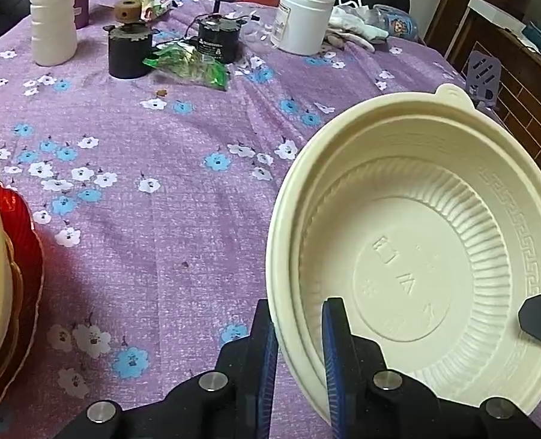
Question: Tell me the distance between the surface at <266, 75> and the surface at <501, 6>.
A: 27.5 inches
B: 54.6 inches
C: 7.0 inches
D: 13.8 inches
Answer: B: 54.6 inches

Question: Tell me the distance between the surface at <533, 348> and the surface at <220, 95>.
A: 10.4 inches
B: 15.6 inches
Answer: B: 15.6 inches

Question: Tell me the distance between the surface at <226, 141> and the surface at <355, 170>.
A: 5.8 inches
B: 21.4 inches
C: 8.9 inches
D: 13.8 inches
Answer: C: 8.9 inches

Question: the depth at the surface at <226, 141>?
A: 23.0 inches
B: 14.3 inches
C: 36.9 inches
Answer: B: 14.3 inches

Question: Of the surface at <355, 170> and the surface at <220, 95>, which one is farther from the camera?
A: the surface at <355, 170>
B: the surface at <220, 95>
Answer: B: the surface at <220, 95>

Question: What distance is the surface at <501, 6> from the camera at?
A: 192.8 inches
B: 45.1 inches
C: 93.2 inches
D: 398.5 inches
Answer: B: 45.1 inches

